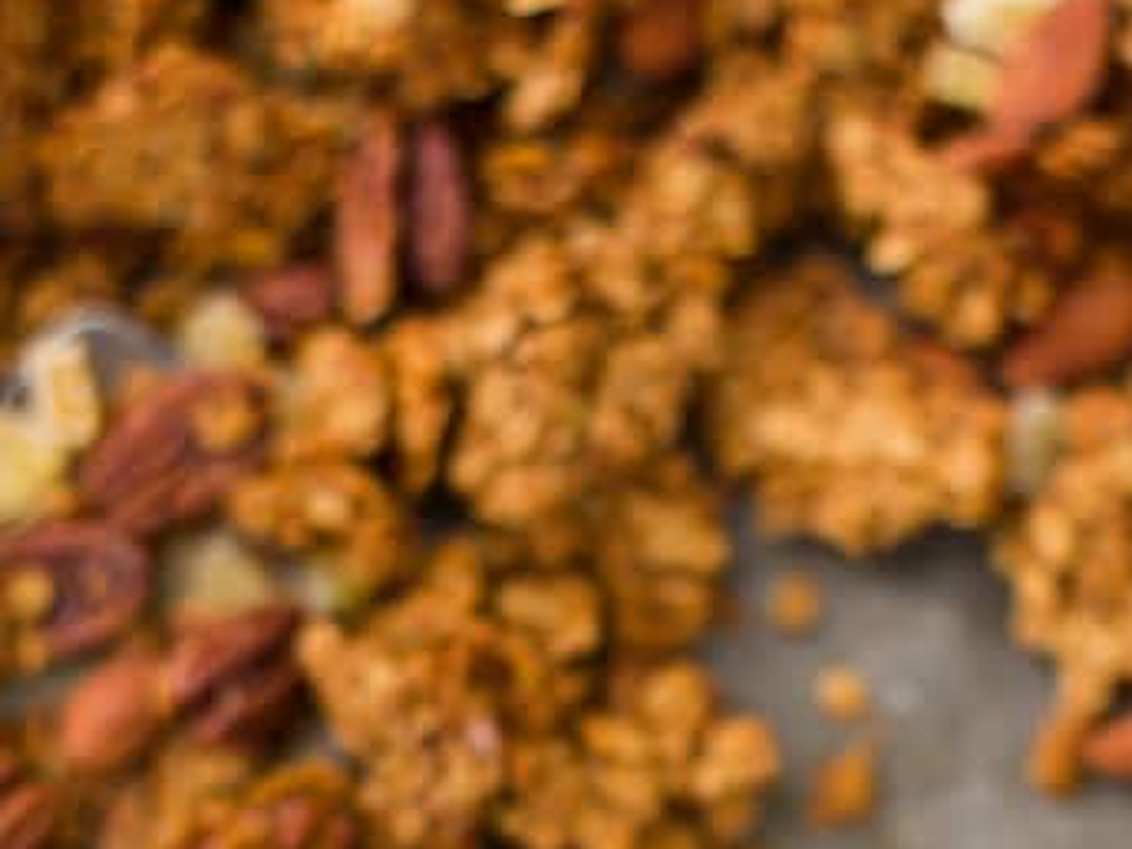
depth from camera for the pecan half at column 367, row 222
In inches, please. Reply in plain English.
=> The camera is 20.9 inches from the pecan half at column 367, row 222.
What's the camera depth reading for point column 717, row 659 in inches? Reply in plain English.
=> 21.6 inches from the camera.
Estimate the distance that separates the pecan half at column 367, row 222 and point column 242, row 94. In inches, please. Reply in plain English.
=> Best guess: 1.0 inches.
What's the spatial distance between point column 493, row 391 and point column 717, row 659 in inches? Reply in plain English.
=> About 2.2 inches.
what is distance of point column 493, row 391 to the camera
In inches, please. Reply in plain English.
=> Looks like 20.5 inches.
Distance of point column 242, row 94 from the lens in inches? Reply in plain English.
=> Roughly 20.8 inches.
Depth of point column 678, row 820 from the viewer in inches? Reply in plain English.
=> The camera is 21.2 inches from point column 678, row 820.
